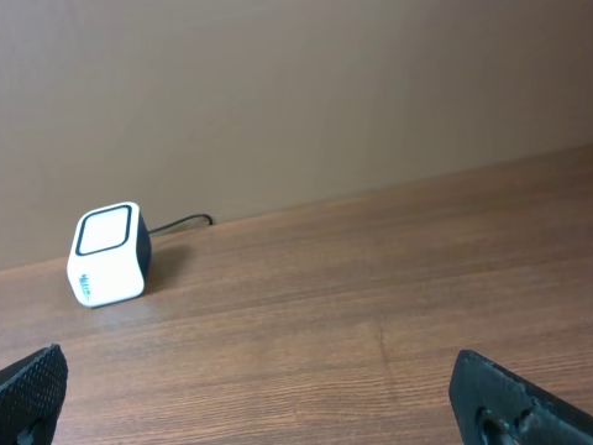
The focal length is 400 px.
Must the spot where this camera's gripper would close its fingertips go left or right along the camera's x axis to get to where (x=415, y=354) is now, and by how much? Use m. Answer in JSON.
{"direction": "right", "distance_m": 0.104}

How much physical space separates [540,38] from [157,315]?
1.958 feet

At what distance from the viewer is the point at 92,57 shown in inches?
20.08

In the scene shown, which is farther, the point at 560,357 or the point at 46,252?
the point at 46,252

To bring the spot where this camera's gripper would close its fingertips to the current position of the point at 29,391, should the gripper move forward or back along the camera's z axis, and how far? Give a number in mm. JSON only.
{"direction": "back", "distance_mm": 20}

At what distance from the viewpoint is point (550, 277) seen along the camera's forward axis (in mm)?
387

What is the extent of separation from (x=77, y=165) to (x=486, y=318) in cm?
56.2

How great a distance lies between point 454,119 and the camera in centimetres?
59.0

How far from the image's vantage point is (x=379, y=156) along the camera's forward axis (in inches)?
23.85

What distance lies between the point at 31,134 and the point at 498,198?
0.650 m

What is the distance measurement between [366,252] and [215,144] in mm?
268

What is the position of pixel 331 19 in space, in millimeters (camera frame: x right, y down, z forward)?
(44, -260, 516)

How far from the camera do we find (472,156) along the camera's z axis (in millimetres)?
617

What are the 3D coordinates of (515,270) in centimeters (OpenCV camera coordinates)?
(20.9, 4.6, 40.4)

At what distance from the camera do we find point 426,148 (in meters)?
0.607

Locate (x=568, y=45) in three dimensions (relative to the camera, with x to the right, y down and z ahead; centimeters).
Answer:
(35.5, -23.3, 55.7)

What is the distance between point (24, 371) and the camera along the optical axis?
7.4cm

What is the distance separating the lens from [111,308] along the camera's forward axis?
47.2cm

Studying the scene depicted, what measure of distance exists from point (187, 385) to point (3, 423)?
0.298m

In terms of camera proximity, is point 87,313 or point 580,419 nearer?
point 580,419

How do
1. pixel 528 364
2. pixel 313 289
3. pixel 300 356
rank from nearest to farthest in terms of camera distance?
pixel 528 364 < pixel 300 356 < pixel 313 289

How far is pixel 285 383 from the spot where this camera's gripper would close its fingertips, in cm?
25.3

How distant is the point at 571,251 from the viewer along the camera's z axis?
16.30 inches

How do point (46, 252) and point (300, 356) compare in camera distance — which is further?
point (46, 252)

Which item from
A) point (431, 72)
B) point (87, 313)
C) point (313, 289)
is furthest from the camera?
point (431, 72)

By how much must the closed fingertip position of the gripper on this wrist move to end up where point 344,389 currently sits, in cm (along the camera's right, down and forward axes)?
(4.5, 9.4, 21.8)

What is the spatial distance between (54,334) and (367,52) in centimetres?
52.8
